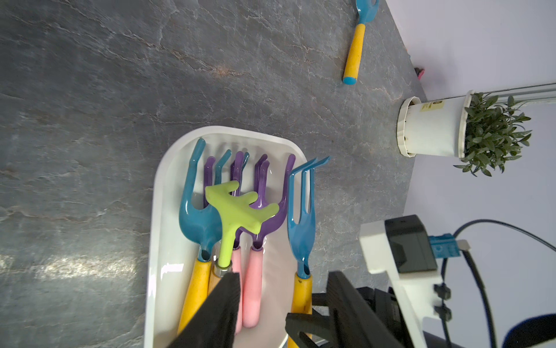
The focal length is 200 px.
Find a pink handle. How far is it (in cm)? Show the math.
Pixel: (253, 276)
Opposite edges: (251, 327), (254, 249)
Size in pixels = √((254 − 251)² + (327 − 249)²) = 78 px
True size ≈ 9.7 cm
Depth = focal length × true size / size in pixels = 200 × 9.7 / 78 = 24.9 cm
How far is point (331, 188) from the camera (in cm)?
37.9
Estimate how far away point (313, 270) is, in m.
0.369
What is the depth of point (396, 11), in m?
0.485
